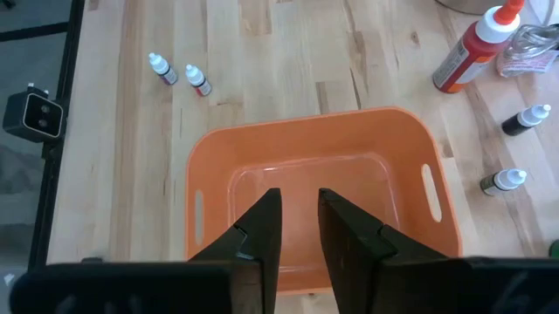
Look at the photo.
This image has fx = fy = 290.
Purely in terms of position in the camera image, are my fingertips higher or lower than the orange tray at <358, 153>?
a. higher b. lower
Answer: b. lower
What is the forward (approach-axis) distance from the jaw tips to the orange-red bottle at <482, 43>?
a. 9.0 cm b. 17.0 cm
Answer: b. 17.0 cm
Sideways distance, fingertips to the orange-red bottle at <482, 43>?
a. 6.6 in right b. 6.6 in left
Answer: a. 6.6 in right
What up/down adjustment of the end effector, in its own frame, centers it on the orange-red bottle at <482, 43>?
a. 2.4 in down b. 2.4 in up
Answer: b. 2.4 in up
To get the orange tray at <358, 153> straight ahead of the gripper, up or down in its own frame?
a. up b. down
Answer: b. down
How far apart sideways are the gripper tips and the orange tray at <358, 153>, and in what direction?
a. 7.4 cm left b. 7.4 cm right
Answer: b. 7.4 cm right
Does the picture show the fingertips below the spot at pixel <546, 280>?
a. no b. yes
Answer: a. no
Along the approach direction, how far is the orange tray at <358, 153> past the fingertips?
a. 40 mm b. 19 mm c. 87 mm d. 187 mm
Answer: d. 187 mm
